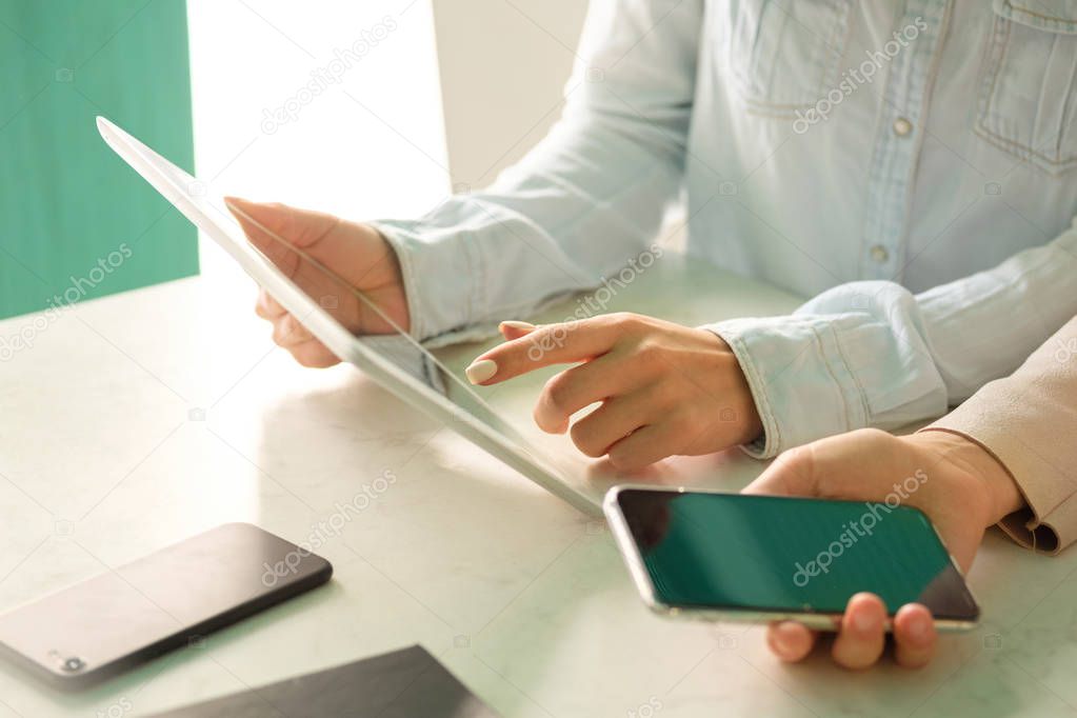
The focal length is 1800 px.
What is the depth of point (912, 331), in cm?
85.9
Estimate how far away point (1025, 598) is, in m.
0.722
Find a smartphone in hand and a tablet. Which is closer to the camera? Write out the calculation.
Smartphone in hand: pixel (781, 558), depth ≈ 67.7 cm
Tablet: pixel (330, 328), depth ≈ 75.3 cm
Comparison: 67.7 < 75.3
Answer: smartphone in hand
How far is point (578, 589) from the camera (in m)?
0.721
